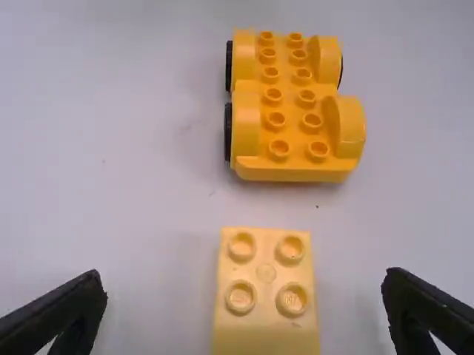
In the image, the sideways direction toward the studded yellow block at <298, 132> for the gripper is right.
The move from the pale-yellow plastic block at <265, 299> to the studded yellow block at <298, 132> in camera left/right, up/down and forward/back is 1.8 cm to the right, 5.8 cm up and 3.8 cm forward.
